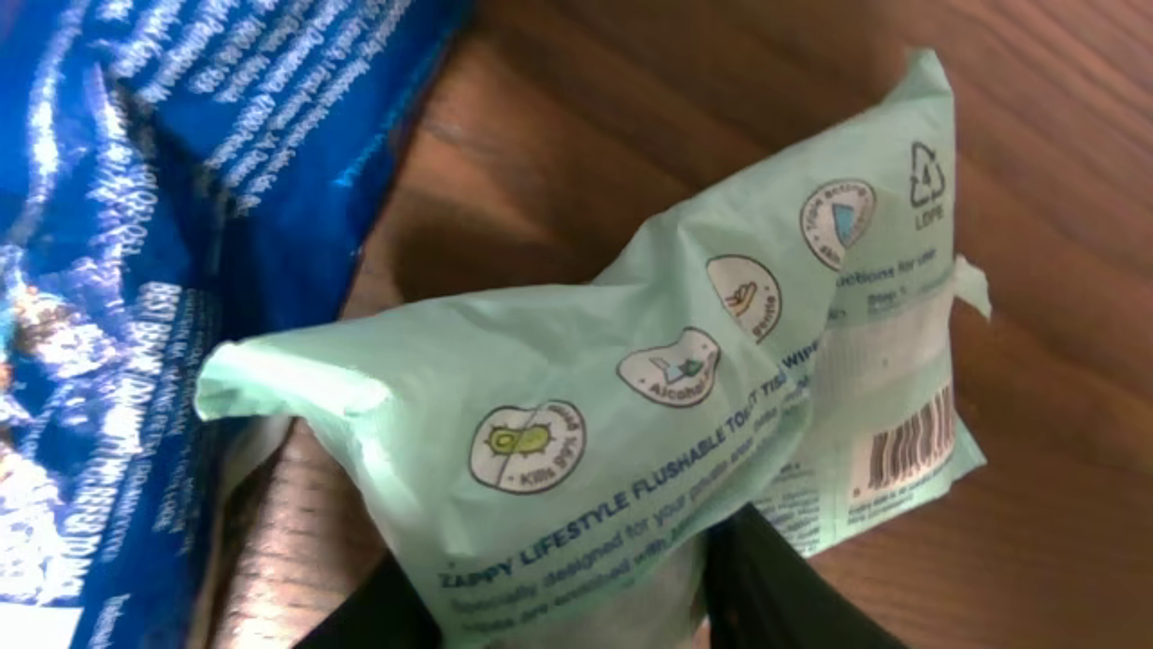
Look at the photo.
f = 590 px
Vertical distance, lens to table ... 9.8 cm
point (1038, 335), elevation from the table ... 0.0 cm
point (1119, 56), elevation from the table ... 0.0 cm
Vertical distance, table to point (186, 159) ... 2.9 cm
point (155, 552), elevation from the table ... 2.4 cm
